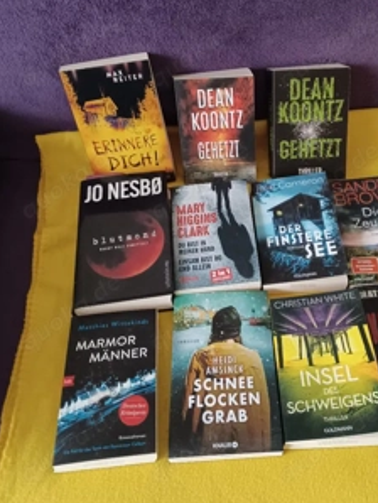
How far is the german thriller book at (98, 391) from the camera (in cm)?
61.7
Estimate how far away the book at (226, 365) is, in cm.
60.9
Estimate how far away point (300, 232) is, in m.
0.729
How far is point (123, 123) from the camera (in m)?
0.734
